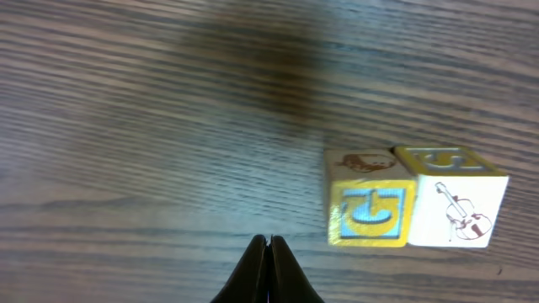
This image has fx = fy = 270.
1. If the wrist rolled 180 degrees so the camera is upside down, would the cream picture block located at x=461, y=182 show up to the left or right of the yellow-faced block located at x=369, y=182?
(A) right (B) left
(B) left
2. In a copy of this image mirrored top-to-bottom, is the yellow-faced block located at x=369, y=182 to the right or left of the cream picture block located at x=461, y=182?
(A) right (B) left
(B) left
